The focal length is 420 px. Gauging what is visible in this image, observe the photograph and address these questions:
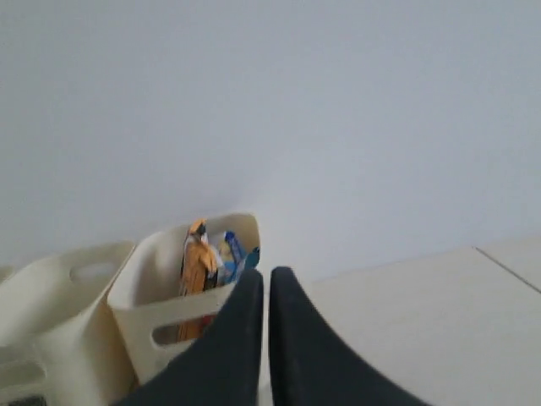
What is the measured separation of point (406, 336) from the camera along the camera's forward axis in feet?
1.78

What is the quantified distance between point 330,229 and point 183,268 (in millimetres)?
252

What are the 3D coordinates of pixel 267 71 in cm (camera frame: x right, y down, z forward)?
(-0.2, -16.6, 61.2)

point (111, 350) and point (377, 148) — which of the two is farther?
point (377, 148)

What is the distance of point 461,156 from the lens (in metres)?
0.68

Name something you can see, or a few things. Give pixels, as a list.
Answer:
- packet-filled bin (182, 292)

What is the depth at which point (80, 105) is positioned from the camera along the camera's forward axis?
2.000 ft

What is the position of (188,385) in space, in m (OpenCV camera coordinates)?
(-0.012, 0.030, 0.063)

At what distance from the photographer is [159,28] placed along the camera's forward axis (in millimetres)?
583

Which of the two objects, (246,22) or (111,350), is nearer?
(111,350)

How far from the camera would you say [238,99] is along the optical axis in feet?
2.04

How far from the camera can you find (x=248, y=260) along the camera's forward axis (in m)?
0.53

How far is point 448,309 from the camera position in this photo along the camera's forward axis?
579 millimetres

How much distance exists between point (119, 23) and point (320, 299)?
0.51 m

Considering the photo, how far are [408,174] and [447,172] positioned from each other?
6.4 cm

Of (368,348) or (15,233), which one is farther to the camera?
(15,233)

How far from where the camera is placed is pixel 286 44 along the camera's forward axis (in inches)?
23.70

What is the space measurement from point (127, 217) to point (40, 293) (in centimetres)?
17.0
